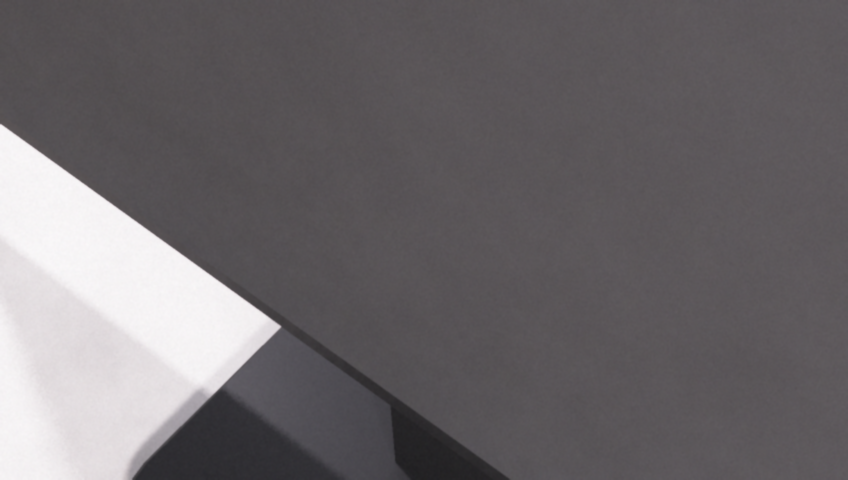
> Range to the surface at x=518, y=404? Use millimetres.
About 550 millimeters.
> Depth check: which is nearer the camera, the surface at x=215, y=467 or the surface at x=662, y=419?
The surface at x=662, y=419.
> Camera distance of the surface at x=217, y=201? Use millimetres.
About 604 millimeters.
> Work out how far the surface at x=495, y=222 is from the camera's viewpoint. Use millimetres.
About 476 millimeters.
